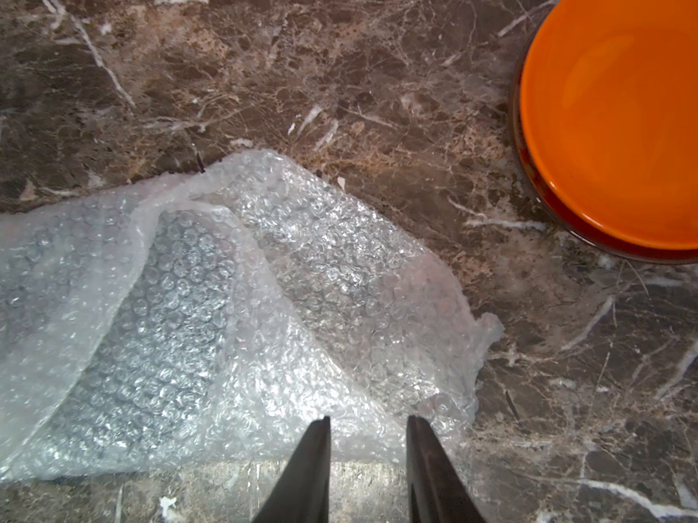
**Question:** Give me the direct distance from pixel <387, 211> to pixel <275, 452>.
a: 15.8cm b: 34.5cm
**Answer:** a

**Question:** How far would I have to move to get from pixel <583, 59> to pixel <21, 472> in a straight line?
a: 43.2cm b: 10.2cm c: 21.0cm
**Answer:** a

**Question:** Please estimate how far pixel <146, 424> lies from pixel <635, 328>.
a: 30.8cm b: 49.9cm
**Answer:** a

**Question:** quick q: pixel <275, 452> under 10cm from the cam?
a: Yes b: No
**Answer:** b

